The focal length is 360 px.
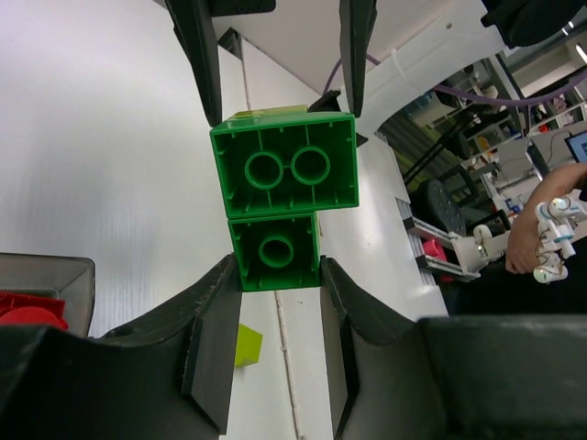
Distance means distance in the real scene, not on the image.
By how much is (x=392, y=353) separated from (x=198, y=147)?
48.6 centimetres

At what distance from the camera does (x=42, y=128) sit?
343mm

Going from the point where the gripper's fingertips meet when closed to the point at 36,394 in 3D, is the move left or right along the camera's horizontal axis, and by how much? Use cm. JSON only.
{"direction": "left", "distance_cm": 1.9}

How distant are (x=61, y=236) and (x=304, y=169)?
284 millimetres

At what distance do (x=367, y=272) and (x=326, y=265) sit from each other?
578mm

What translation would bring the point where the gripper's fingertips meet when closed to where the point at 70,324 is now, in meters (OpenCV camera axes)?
(-0.161, 0.058, 0.114)

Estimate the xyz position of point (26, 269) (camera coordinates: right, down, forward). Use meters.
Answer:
(-0.187, 0.034, 0.245)

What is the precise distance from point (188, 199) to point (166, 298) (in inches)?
5.12

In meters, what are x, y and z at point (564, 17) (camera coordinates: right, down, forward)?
(0.264, -0.200, 0.353)

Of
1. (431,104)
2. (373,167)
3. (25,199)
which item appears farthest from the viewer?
(431,104)

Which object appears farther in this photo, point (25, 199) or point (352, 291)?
point (25, 199)

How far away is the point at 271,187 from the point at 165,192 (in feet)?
1.082

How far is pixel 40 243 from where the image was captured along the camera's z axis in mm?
302

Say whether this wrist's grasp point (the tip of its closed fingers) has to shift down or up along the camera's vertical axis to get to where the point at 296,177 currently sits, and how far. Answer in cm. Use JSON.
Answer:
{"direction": "up", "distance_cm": 3.3}

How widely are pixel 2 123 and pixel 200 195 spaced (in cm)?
20.6

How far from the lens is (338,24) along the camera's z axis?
2.333 feet

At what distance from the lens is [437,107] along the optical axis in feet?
16.089

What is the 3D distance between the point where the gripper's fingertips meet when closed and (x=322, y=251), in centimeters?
45.8

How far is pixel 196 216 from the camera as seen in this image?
441 mm

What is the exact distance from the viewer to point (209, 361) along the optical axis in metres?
0.089

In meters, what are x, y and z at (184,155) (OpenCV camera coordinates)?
(-0.146, -0.085, 0.467)

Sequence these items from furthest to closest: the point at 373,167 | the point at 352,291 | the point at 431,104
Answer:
the point at 431,104 → the point at 373,167 → the point at 352,291

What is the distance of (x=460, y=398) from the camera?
0.031 m

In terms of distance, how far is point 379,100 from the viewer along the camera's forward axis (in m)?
0.454

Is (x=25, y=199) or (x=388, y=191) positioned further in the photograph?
(x=388, y=191)

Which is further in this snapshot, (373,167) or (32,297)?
(373,167)

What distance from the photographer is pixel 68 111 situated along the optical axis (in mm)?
371
